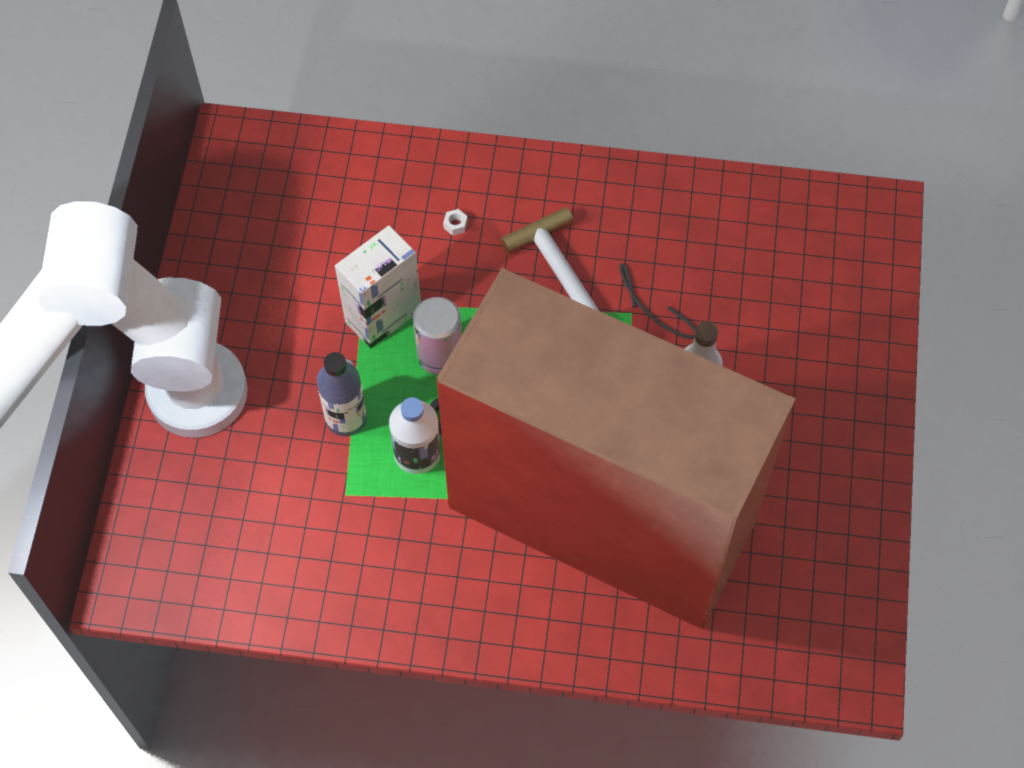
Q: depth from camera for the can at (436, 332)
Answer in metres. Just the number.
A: 2.47
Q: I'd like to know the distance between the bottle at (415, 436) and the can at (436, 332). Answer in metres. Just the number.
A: 0.16
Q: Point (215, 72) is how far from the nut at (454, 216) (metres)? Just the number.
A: 1.07
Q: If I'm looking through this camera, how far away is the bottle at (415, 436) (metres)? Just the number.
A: 2.42
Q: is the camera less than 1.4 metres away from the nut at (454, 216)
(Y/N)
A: N
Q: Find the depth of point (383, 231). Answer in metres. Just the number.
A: 2.49
